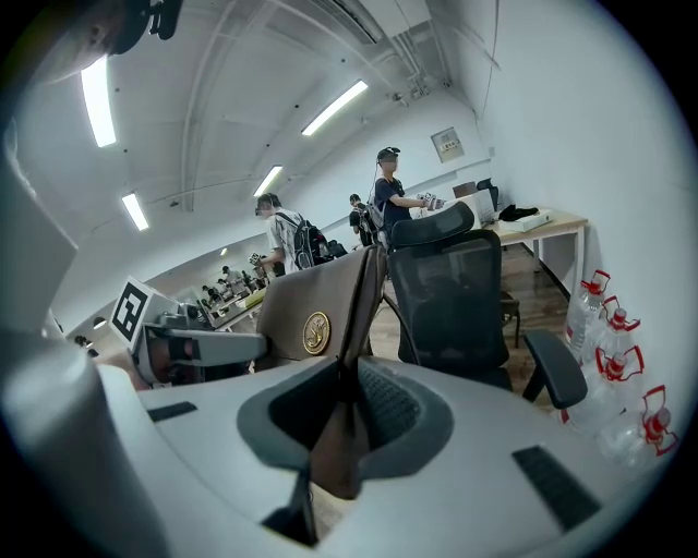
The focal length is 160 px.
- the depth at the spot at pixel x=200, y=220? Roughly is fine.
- Approx. 3.2 metres
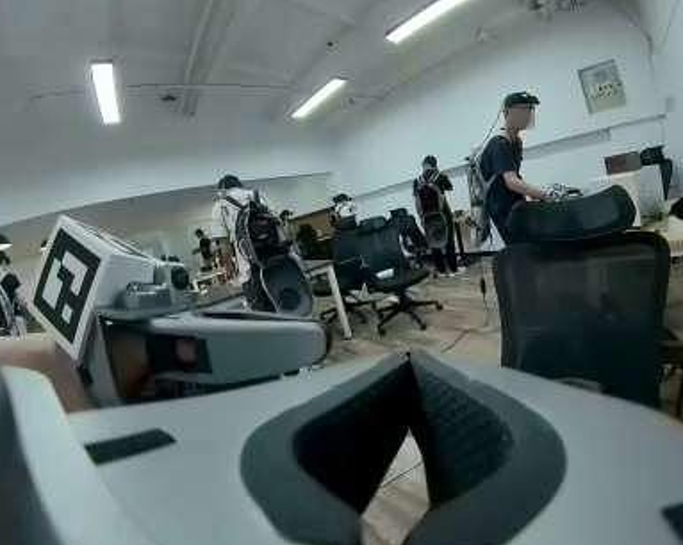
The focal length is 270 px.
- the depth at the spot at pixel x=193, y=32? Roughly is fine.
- Approx. 2.3 metres
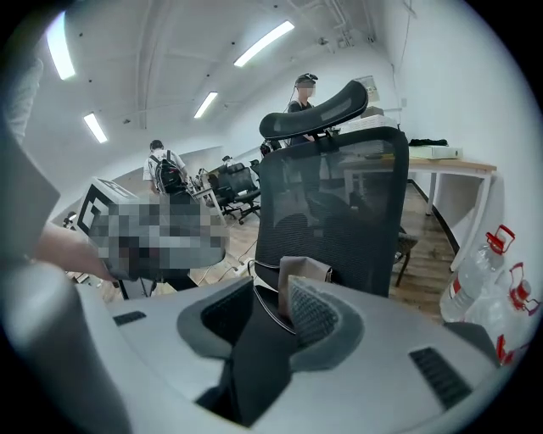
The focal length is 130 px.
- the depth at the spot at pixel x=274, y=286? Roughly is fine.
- Approx. 0.4 metres
